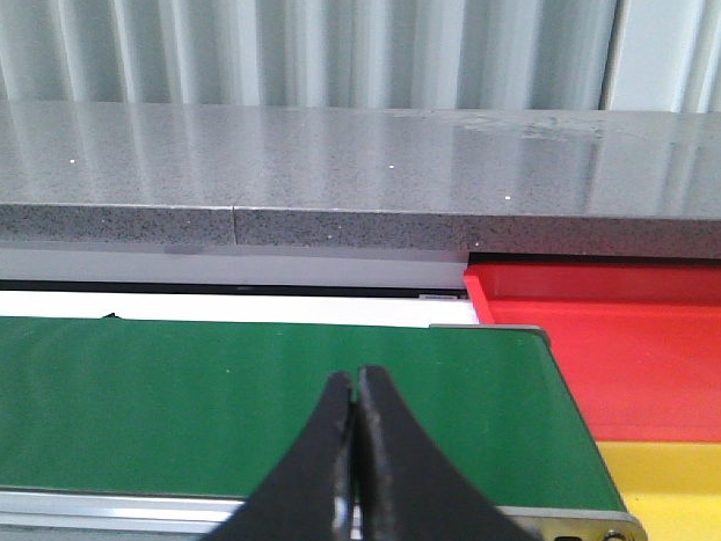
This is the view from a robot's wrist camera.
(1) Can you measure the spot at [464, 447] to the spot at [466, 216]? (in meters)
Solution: ~0.279 m
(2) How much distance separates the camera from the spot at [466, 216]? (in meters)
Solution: ~0.520 m
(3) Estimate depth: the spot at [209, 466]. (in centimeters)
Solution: ~26.8 cm
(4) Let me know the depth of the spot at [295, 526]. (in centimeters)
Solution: ~6.5 cm
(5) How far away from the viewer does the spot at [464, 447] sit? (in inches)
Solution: ~11.0 in
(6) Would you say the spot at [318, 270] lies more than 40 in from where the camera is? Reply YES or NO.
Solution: NO
